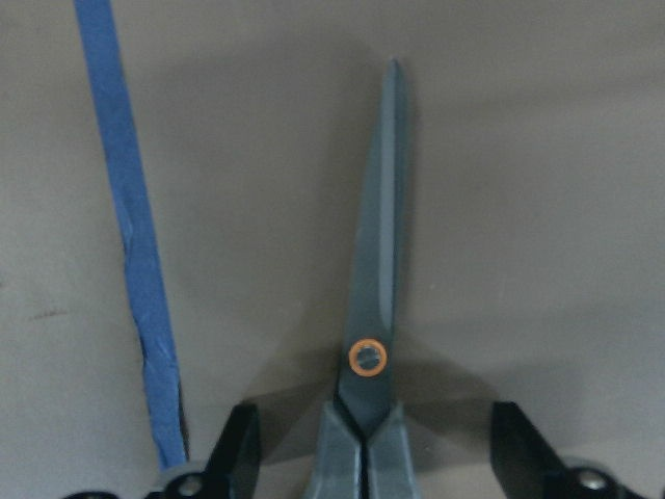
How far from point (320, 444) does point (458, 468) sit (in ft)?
0.148

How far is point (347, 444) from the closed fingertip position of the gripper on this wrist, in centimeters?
2.7

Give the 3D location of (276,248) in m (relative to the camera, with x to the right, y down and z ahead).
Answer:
(-0.017, 0.000, 0.139)

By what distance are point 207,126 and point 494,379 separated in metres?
0.112

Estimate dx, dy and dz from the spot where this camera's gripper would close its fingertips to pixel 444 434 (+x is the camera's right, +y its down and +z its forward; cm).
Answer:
(2.1, -0.2, -1.4)

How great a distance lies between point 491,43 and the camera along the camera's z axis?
133 millimetres

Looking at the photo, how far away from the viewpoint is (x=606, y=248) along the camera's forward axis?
14.0 centimetres

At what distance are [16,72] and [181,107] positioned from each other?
47 mm

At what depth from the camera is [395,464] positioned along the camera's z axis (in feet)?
0.445

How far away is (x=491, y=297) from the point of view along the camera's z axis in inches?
5.57

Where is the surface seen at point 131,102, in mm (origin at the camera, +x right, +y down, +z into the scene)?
(-57, -41, 134)

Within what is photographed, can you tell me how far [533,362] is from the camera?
144mm

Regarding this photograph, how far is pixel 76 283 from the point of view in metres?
0.140

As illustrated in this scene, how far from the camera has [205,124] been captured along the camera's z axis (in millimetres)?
135

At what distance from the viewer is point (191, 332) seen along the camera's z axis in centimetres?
14.2

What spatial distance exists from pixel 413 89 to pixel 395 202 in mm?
31

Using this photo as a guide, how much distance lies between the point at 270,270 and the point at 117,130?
0.191 ft

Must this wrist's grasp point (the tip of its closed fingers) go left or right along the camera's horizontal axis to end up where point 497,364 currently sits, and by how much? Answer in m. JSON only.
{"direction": "right", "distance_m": 0.036}

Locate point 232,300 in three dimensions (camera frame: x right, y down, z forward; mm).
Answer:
(-31, 15, 141)

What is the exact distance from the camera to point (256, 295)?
141 millimetres
